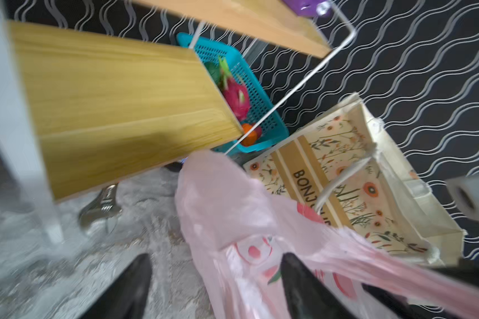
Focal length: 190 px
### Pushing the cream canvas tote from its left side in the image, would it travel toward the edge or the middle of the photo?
the edge

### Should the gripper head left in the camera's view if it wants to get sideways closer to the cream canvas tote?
no

